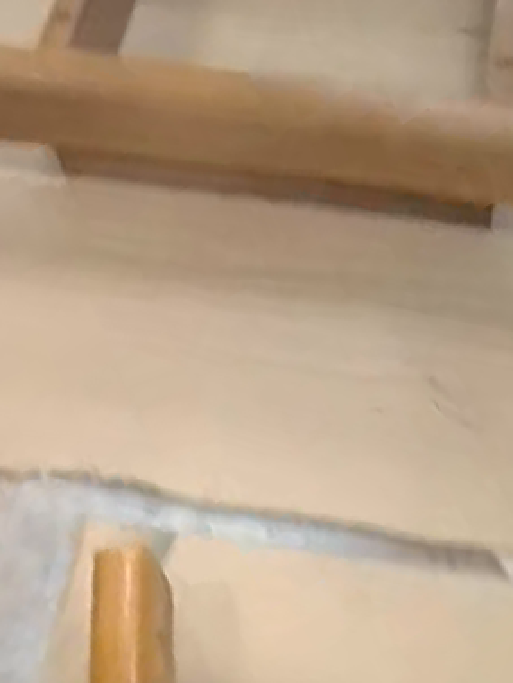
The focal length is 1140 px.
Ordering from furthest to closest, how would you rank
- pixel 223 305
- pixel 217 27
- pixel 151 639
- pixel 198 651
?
pixel 217 27 > pixel 223 305 > pixel 198 651 > pixel 151 639

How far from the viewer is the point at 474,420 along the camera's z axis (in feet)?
2.127

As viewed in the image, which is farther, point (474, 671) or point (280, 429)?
point (280, 429)

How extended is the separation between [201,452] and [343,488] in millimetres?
81

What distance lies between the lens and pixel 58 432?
2.124ft

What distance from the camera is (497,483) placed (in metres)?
0.627

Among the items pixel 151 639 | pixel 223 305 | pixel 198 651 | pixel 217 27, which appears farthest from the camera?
pixel 217 27

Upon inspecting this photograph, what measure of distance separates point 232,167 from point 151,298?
0.304 ft

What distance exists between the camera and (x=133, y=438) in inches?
25.36

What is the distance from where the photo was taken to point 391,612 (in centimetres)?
59.4

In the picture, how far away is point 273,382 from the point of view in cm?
66.1

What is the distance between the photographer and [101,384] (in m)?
0.661

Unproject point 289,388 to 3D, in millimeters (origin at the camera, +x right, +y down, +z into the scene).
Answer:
(19, 27, 660)

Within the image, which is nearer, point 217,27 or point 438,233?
point 438,233

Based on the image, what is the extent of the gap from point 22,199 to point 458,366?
0.957 ft

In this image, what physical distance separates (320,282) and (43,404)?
18.3 centimetres

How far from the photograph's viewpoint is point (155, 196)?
722 millimetres

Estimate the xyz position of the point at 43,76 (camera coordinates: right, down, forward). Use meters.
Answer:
(-0.123, -0.154, 0.652)

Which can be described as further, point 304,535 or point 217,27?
point 217,27

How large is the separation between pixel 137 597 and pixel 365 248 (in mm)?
281

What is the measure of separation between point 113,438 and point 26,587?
0.098 m

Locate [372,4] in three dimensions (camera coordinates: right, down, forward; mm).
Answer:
(80, -236, 806)

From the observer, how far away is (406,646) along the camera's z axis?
58.2 cm
